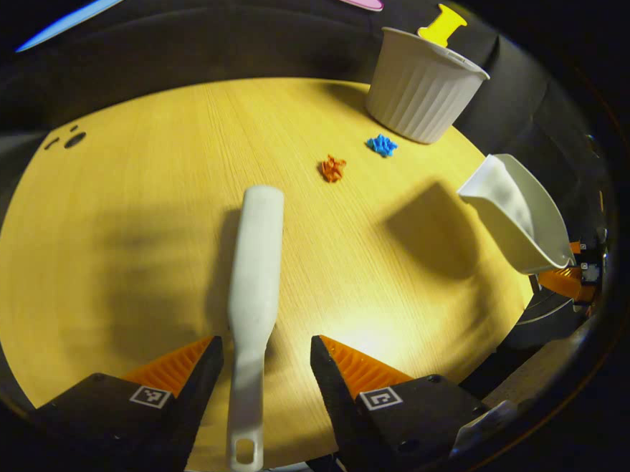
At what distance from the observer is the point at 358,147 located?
33.7 cm

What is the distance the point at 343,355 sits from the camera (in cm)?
11.2

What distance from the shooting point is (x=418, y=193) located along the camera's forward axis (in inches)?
12.71

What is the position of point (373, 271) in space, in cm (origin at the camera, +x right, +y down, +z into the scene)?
(6.2, 4.1, 23.5)

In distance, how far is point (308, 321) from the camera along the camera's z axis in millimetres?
192

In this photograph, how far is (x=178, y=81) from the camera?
30.4 centimetres

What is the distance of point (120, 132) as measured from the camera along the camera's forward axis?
232mm

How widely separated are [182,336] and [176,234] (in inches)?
4.40

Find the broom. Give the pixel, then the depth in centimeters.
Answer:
(253, 282), 13.7 centimeters

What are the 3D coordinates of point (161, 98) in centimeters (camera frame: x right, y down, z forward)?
(-27.7, -31.5, 29.5)

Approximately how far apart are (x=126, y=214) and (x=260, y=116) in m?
0.268

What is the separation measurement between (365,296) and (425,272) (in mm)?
94

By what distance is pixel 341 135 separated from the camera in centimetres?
34.4

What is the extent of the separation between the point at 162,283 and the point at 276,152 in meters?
0.231

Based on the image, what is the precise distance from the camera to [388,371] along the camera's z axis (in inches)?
3.68

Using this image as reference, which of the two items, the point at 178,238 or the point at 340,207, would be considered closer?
the point at 178,238

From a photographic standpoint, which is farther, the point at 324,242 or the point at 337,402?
the point at 324,242
